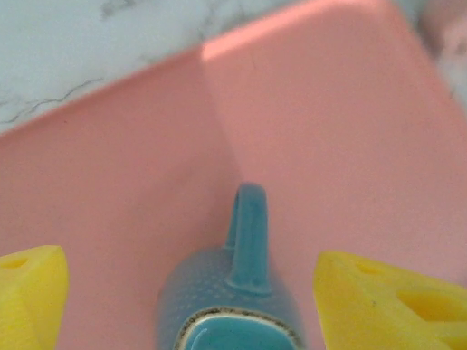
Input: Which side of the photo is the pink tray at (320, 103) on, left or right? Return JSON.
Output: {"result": "right"}
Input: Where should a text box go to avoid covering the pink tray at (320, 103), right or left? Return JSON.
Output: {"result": "left"}
